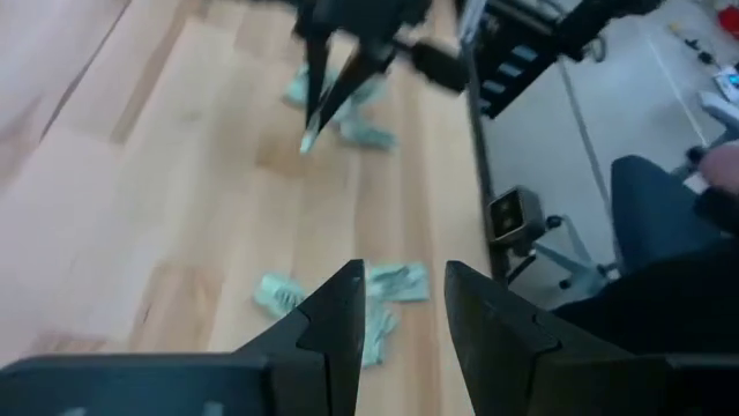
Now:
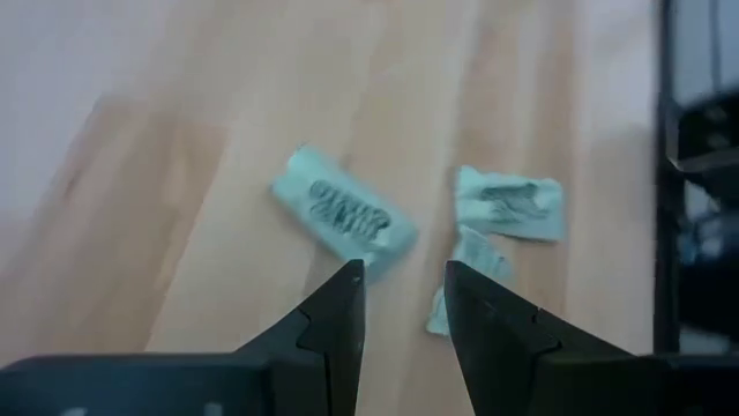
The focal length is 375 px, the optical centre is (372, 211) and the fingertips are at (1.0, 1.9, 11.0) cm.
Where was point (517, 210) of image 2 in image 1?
[398, 284]
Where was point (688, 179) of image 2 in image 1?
[505, 247]
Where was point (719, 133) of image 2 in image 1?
[509, 218]
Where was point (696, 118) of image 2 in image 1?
[497, 211]
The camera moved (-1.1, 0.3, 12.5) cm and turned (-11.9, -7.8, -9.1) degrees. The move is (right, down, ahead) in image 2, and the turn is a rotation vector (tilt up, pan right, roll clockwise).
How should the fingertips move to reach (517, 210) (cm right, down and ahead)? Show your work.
In image 1: (398, 284)
Lens distortion: small
Corrected for the turn = (398, 284) rotated by (11.9, 7.8, 9.1) degrees = (443, 213)
Shift in x = 443 − 517 = -74 px
Pixels from centre = 443 − 372 = 71 px
Depth = (focal length × move right − pixels from centre × move ahead) / shift = (375 × (-1.1) − 71 × 12.5) / (-74) = (-412.5 − 887.5) / (-74) = -1300 / (-74) = 17.6 cm
Right of the camera = (x − centre x) × depth / focal length = (517 − 372) × 17.6 / 375 = 6.8 cm
Down from the camera = (y − centre y) × depth / focal length = (210 − 211) × 17.6 / 375 = 0.0 cm
Offset = (right, down, depth) − fingertips = (6.8, 0.0, 17.6) − (1.0, 1.9, 11.0) = (5.8, -1.9, 6.6) cm
Between the fingers? no
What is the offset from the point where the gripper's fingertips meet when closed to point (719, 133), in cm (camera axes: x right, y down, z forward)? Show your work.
In image 1: (509, 218)
Lens distortion: small
Corrected for the turn = (509, 218) rotated by (11.9, 7.8, 9.1) degrees = (576, 165)
Shift in x = 576 − 719 = -143 px
Pixels from centre = 576 − 372 = 204 px
Depth = (focal length × move right − pixels from centre × move ahead) / shift = (375 × (-1.1) − 204 × 12.5) / (-143) = (-412.5 − 2550) / (-143) = -2962.5 / (-143) = 20.7 cm
Right of the camera ≈ 19.4 cm
Down from the camera ≈ -4.4 cm
Offset = (right, down, depth) − fingertips = (19.4, -4.4, 20.7) − (1.0, 1.9, 11.0) = (18.4, -6.3, 9.7) cm
Between the fingers? no
